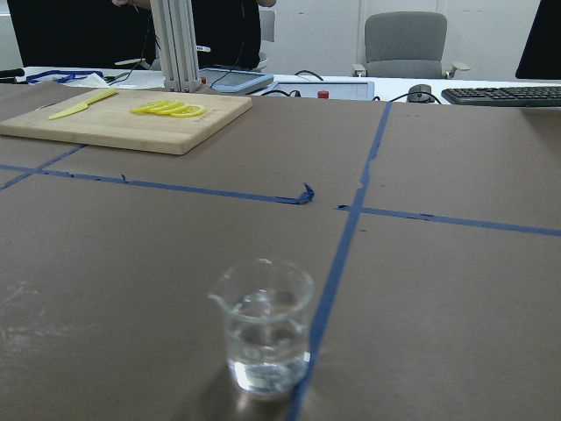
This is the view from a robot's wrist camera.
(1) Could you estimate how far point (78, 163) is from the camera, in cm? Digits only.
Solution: 52.0
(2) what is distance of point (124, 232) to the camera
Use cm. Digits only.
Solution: 37.3
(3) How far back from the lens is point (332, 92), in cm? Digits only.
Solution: 108.5
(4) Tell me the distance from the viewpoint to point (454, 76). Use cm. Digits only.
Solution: 232.7
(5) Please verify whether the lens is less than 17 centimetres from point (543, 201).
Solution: nope
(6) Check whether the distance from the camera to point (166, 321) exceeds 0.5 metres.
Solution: nope
